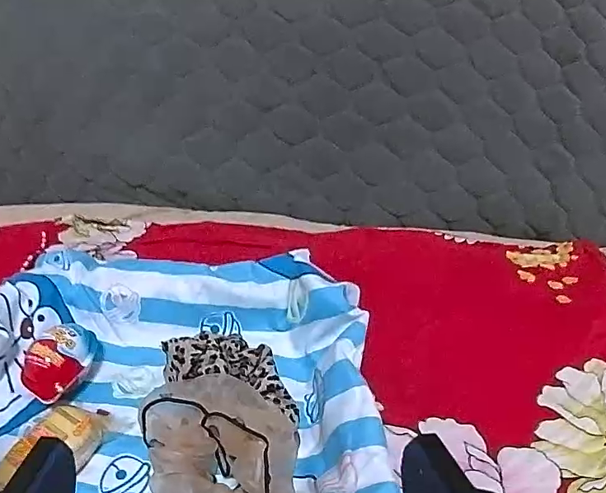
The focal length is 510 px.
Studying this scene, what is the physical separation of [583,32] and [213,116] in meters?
0.49

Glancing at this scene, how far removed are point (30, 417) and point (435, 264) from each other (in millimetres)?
387

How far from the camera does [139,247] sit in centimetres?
53.4

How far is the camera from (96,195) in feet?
2.11

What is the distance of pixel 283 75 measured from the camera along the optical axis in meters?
0.58

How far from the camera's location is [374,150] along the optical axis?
613 mm

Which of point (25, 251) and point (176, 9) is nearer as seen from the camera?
point (25, 251)

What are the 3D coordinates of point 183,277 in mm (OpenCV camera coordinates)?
(-97, 25, 404)

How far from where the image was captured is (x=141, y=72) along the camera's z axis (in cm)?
58.5

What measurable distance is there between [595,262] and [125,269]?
0.47 metres

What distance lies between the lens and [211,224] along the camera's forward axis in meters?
0.56

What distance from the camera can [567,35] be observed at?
541 mm

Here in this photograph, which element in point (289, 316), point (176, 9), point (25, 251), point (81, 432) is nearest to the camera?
point (81, 432)

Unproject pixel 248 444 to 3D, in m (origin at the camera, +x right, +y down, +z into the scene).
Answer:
(-0.029, 0.108, 0.260)

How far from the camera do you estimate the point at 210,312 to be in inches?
15.81

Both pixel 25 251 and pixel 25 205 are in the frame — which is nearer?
pixel 25 251

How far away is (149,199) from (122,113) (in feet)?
0.40

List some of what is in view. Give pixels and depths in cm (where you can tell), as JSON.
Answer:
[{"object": "grey quilted headboard cover", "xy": [371, 20], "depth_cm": 55.5}, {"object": "red floral blanket", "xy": [462, 325], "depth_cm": 41.1}, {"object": "beige sheer scrunchie", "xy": [218, 465], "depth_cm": 27.2}, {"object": "red snack cup", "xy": [55, 362], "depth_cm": 32.8}, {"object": "blue-and-white striped cartoon cloth", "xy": [165, 308], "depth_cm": 40.3}, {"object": "yellow wrapped cake", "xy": [74, 440]}]
